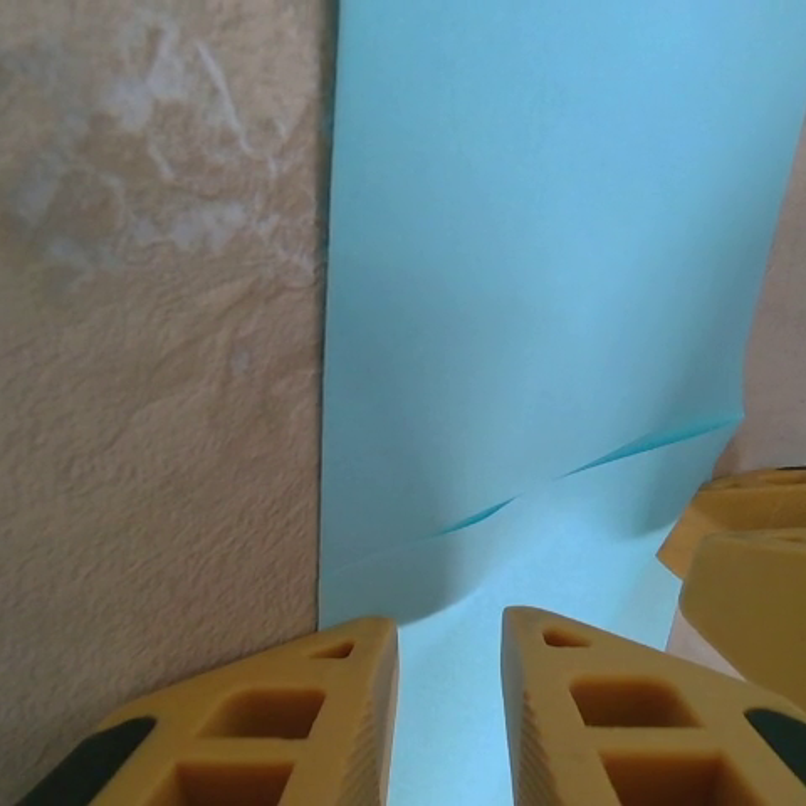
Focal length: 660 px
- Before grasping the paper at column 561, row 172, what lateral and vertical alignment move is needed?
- Right 15 mm and up 61 mm.
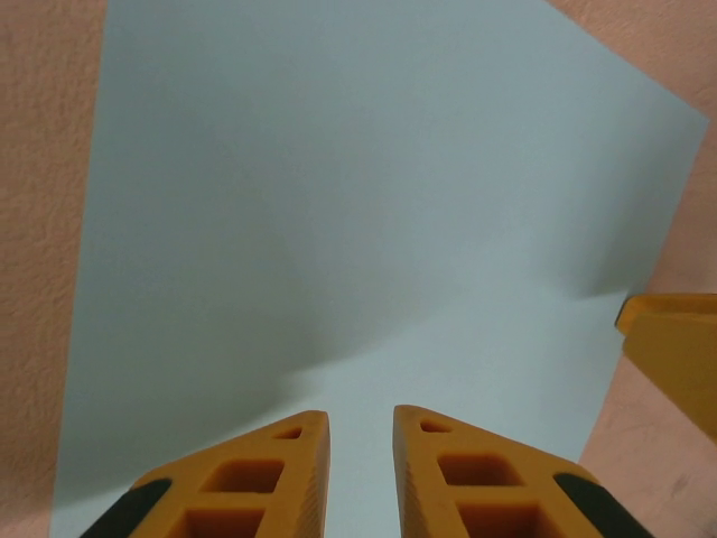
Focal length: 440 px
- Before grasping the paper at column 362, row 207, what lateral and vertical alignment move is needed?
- Right 1 mm and up 41 mm.
